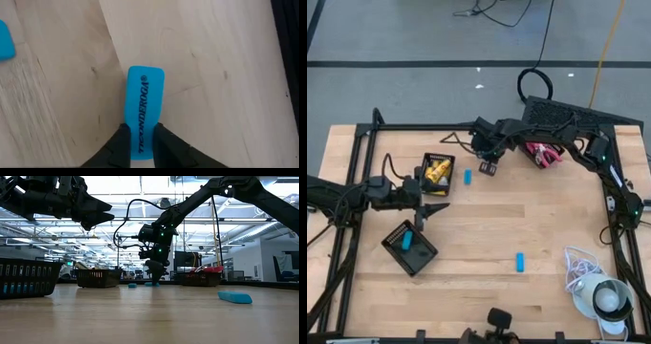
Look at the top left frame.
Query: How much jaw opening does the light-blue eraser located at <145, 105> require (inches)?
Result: 0.8
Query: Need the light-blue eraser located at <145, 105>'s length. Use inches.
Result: 2.0
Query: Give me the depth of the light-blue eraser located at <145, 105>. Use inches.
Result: 3.8
